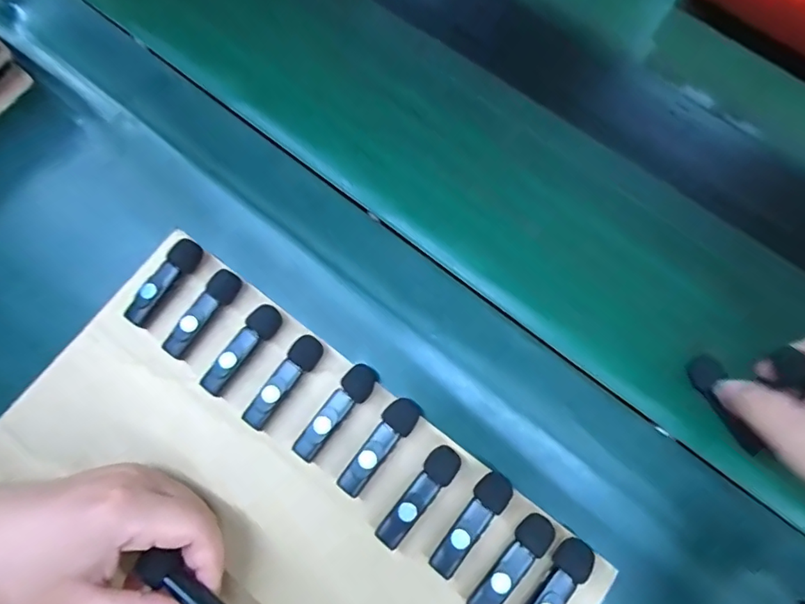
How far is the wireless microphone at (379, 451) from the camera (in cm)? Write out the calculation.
Edge pixels: (413, 401), (341, 488)
Actual span parallel to the image plane ≈ 6.8 cm
Span in pixels = √((413 - 341)² + (488 - 401)²) = 113 px
Focal length ≈ 500 px
Distance from the camera = focal length × actual span / span in pixels = 500 × 6.8 / 113 = 30.1 cm
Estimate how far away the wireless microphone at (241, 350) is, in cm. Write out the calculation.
Edge pixels: (276, 308), (204, 388)
Actual span parallel to the image plane ≈ 6.7 cm
Span in pixels = √((276 - 204)² + (388 - 308)²) = 108 px
Distance from the camera = focal length × actual span / span in pixels = 500 × 6.7 / 108 = 31.0 cm
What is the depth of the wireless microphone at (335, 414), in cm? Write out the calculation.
Edge pixels: (371, 368), (297, 455)
Actual span parallel to the image plane ≈ 7.0 cm
Span in pixels = √((371 - 297)² + (455 - 368)²) = 114 px
Distance from the camera = focal length × actual span / span in pixels = 500 × 7.0 / 114 = 30.7 cm
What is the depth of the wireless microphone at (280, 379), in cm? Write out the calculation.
Edge pixels: (316, 338), (252, 426)
Actual span parallel to the image plane ≈ 6.7 cm
Span in pixels = √((316 - 252)² + (426 - 338)²) = 109 px
Distance from the camera = focal length × actual span / span in pixels = 500 × 6.7 / 109 = 30.7 cm
